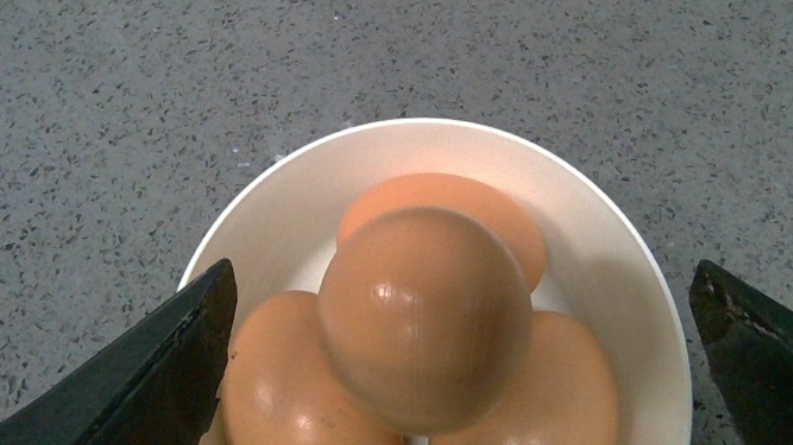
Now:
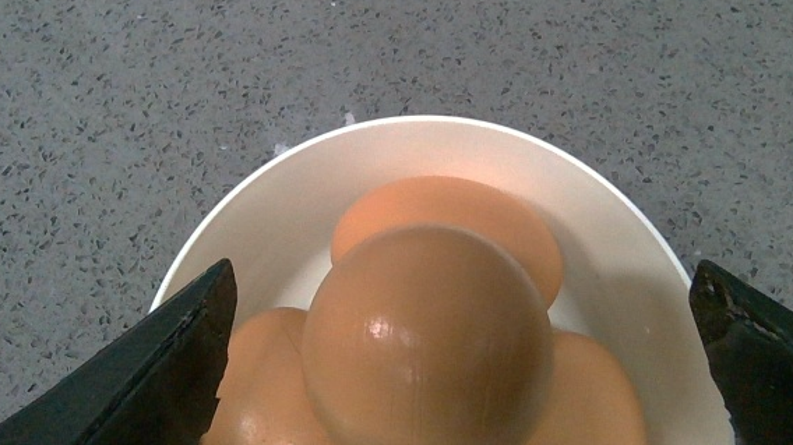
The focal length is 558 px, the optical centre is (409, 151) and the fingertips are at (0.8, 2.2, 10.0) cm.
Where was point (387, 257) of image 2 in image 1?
[389, 233]
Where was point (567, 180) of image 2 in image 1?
[551, 177]
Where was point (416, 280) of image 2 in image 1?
[415, 251]
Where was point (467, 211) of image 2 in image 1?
[459, 201]
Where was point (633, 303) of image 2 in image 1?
[608, 286]
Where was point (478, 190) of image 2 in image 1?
[469, 185]
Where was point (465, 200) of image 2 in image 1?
[457, 192]
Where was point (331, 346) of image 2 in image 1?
[342, 308]
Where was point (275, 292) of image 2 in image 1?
[286, 278]
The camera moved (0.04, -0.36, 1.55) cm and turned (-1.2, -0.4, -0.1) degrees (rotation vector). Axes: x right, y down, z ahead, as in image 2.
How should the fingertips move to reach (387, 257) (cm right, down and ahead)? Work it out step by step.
In image 1: (389, 233)
Lens distortion: small
With the camera's turn undone = (389, 233) rotated by (1.2, 0.4, 0.1) degrees = (393, 221)
Parallax in y = 221 - 257 = -36 px
Pixels from centre = 221 - 151 = 70 px
Depth = (focal length * move down - pixels from centre * move ahead) / parallax = (558 * (-0.36) - 70 * 1.55) / (-36) = (-200.88 - 108.5) / (-36) = -309.38 / (-36) = 8.6 cm
Right of the camera = (x - centre x) * depth / focal length = (387 - 409) * 8.6 / 558 = -0.3 cm
Down from the camera = (y - centre y) * depth / focal length = (257 - 151) * 8.6 / 558 = 1.6 cm
Offset = (right, down, depth) - fingertips = (-0.3, 1.6, 8.6) - (0.8, 2.2, 10.0) = (-1.1, -0.6, -1.4) cm
Between the fingers? maybe
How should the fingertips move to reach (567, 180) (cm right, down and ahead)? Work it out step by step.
In image 1: (551, 177)
Lens distortion: small, but the shift is too small to rely on once the turn is undone
Depth by eye ~ 12.7 cm
Right of the camera = (x - centre x) * depth / focal length = (567 - 409) * 12.7 / 558 = 3.6 cm
Down from the camera = (y - centre y) * depth / focal length = (180 - 151) * 12.7 / 558 = 0.7 cm
Offset = (right, down, depth) - fingertips = (3.6, 0.7, 12.7) - (0.8, 2.2, 10.0) = (2.8, -1.5, 2.7) cm
Between the fingers? no
